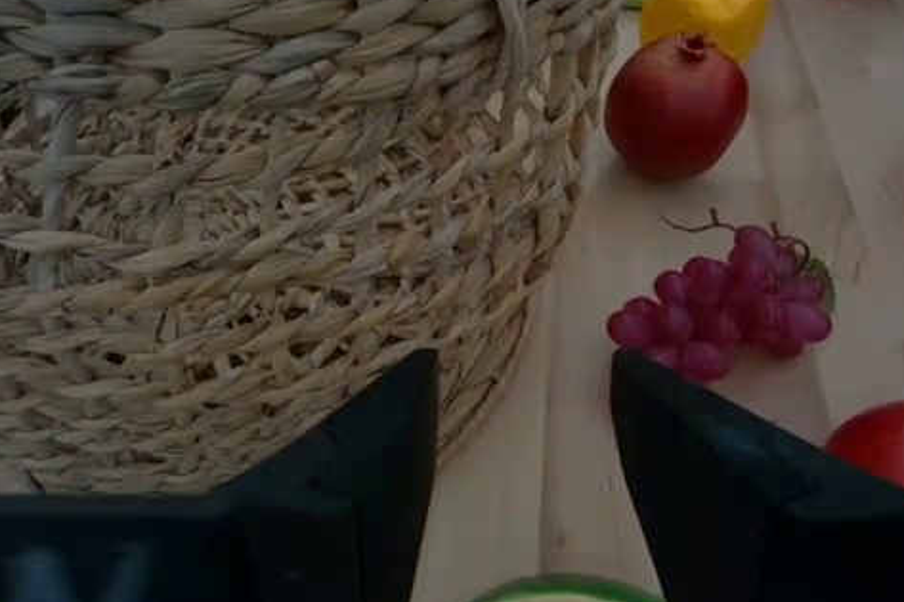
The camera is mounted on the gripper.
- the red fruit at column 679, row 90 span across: 7.6cm
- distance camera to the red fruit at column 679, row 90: 34.3cm
